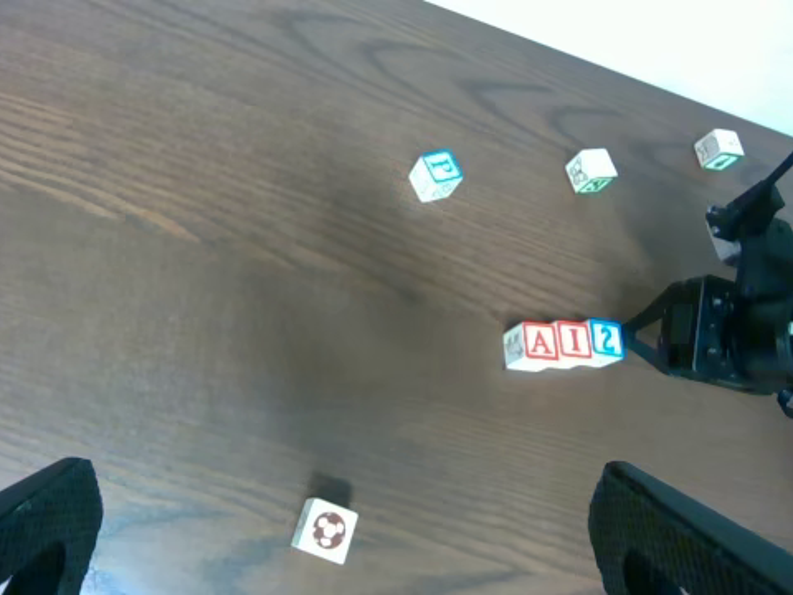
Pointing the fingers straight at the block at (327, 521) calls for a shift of 0.8 centimeters left and 19.5 centimeters down.
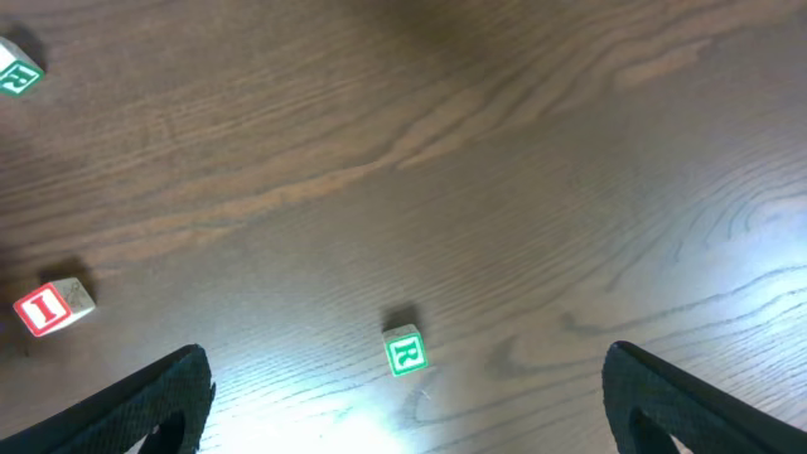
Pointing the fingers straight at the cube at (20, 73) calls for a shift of 29.0 centimeters left and 4.8 centimeters up.
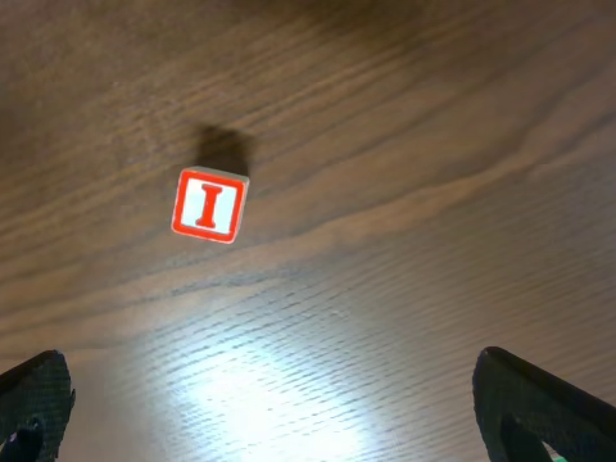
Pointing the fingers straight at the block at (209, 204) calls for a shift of 2.5 centimeters left and 0.2 centimeters up.
